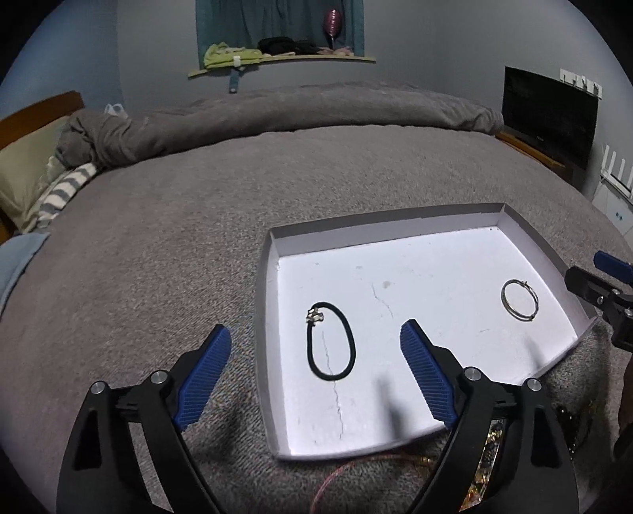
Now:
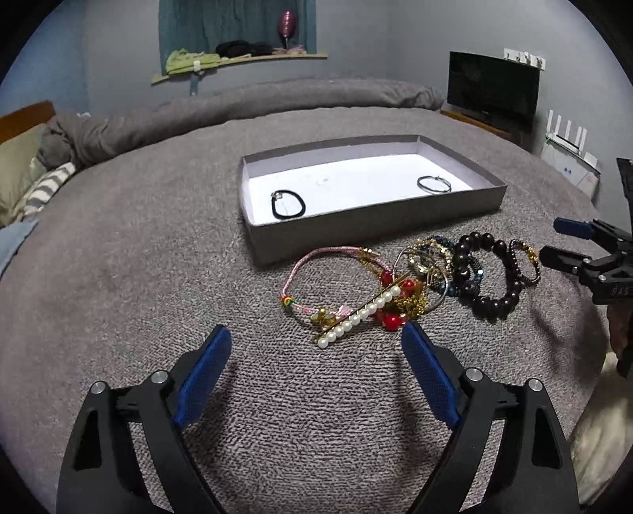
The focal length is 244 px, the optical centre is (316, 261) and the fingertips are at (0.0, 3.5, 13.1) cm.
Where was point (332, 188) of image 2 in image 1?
[396, 304]
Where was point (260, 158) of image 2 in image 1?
[294, 233]
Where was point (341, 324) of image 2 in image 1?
out of view
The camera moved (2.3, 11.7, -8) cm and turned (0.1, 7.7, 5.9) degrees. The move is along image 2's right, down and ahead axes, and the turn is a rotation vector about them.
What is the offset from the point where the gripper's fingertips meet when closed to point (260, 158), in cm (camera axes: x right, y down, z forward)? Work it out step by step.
Same point in image 1: (294, 233)
Lens distortion: too large to triangulate
Estimated depth ≈ 30.4 cm
Right of the camera ≈ -7.6 cm
Down from the camera ≈ -13.9 cm
From the fingertips = (right, down, depth) - fingertips = (-7.6, -13.9, 30.4) - (0.0, 3.5, 13.1) = (-7.6, -17.4, 17.3) cm
If I closed now, would that point be between the fingertips? no
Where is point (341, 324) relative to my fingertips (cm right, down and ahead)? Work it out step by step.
Same point in image 1: out of view, so can't triangulate
Estimated depth ≈ 13.5 cm
Right of the camera = (x - centre x) * depth / focal length = (341 - 316) * 13.5 / 244 = 1.4 cm
Down from the camera = (y - centre y) * depth / focal length = (324 - 261) * 13.5 / 244 = 3.5 cm
From the fingertips = (right, down, depth) - fingertips = (1.4, 3.5, 13.5) - (0.0, 3.5, 13.1) = (1.4, 0.0, 0.4) cm
If I closed now, would that point be between the fingertips? yes
